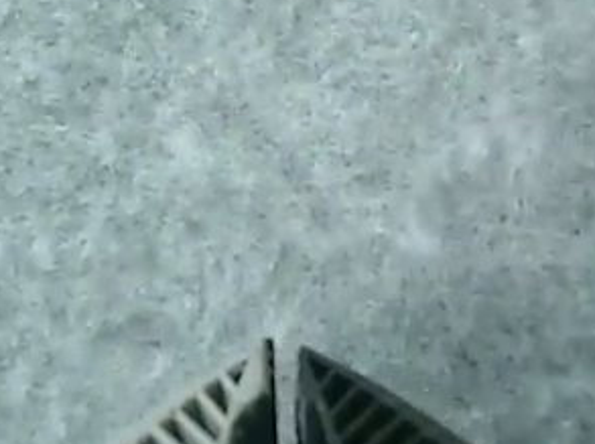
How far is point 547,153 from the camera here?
15.4cm

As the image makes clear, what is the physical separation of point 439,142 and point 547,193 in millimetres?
21

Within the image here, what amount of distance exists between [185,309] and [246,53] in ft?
0.158

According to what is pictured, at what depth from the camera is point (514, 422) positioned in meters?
0.143

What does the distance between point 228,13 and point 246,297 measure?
0.178ft

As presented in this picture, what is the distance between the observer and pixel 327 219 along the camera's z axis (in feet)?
0.518

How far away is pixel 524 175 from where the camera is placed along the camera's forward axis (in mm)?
154

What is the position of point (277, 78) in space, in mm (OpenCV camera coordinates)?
(-4, -26, 167)

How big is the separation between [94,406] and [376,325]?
0.161 feet

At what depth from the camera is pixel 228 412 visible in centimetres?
11.5

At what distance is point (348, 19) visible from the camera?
0.168 m

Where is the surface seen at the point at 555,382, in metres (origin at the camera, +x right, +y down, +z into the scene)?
(0.041, 0.026, 0.143)

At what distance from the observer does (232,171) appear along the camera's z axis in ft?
0.536

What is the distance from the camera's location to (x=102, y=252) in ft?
0.535

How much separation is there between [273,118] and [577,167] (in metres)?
0.054

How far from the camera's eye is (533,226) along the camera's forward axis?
151 millimetres

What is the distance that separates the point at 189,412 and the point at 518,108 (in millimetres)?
80

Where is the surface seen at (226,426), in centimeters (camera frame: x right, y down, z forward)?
(-0.9, 2.5, 11.1)
